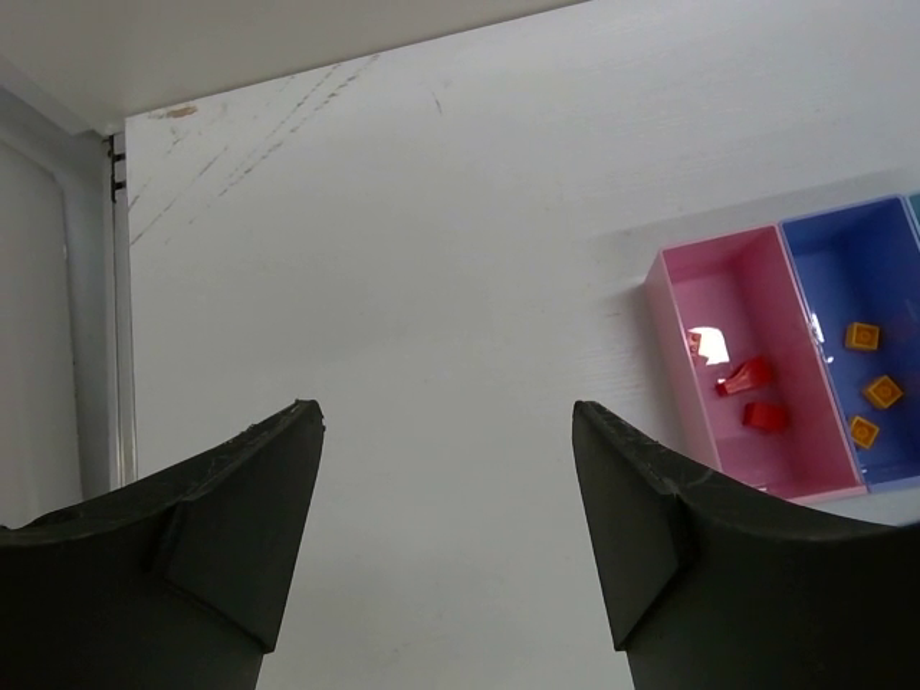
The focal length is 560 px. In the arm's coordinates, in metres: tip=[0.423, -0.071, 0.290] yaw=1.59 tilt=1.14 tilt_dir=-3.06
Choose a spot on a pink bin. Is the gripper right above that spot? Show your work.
Pink bin: at (659, 309)
Where the gripper would land: (510, 464)
Gap right in the picture ≈ 0.109 m
Gap up in the picture ≈ 0.104 m
Picture right, in the arm's axes = (cos(yaw), sin(yaw)) = (cos(1.59), sin(1.59)) = (-0.019, 1.000)
Picture up, in the arm's axes = (-sin(yaw), cos(yaw)) = (-1.000, -0.019)
Move = gap right · picture right + gap up · picture up = 0.109 · (-0.019, 1.000) + 0.104 · (-1.000, -0.019) = (-0.106, 0.107) m
New position = tip + move = (0.423, -0.071) + (-0.106, 0.107) = (0.317, 0.036) m
Length of the move = √((-0.106)² + 0.107²) = 0.151 m
Lined up (within 0.02 m)? 0.151 ≥ 0.02, so no
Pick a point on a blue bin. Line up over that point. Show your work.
Blue bin: at (848, 245)
Where the gripper would land: (510, 464)
Gap right in the picture ≈ 0.246 m
Gap up in the picture ≈ 0.147 m
Picture right, in the arm's axes = (cos(yaw), sin(yaw)) = (cos(1.59), sin(1.59)) = (-0.019, 1.000)
Picture up, in the arm's axes = (-sin(yaw), cos(yaw)) = (-1.000, -0.019)
Move = gap right · picture right + gap up · picture up = 0.246 · (-0.019, 1.000) + 0.147 · (-1.000, -0.019) = (-0.152, 0.243) m
New position = tip + move = (0.423, -0.071) + (-0.152, 0.243) = (0.271, 0.172) m
Length of the move = √((-0.152)² + 0.243²) = 0.287 m
Lined up before moving (within 0.02 m)? 0.287 ≥ 0.02, so no
